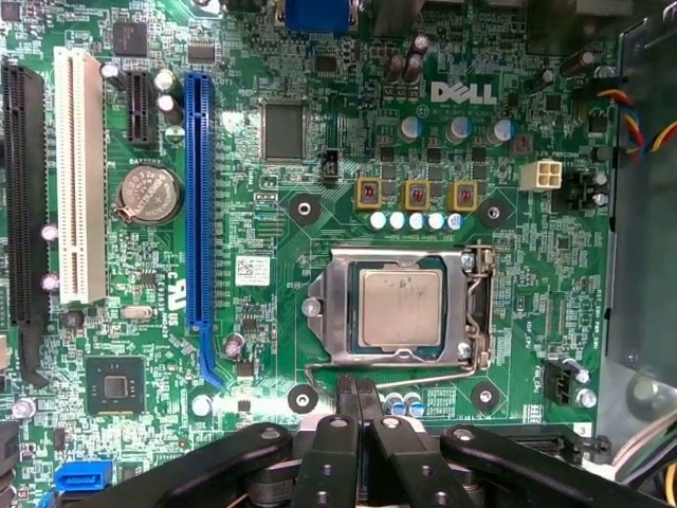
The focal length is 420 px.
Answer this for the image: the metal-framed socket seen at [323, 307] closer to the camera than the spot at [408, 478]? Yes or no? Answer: no
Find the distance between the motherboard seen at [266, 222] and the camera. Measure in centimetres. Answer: roughly 16.2 centimetres
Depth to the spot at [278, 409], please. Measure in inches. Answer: roughly 6.6 inches
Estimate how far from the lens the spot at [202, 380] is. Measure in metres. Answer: roughly 0.164 metres
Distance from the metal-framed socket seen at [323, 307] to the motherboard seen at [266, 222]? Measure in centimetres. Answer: roughly 3.9 centimetres
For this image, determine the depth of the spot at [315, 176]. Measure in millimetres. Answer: roughly 162 millimetres
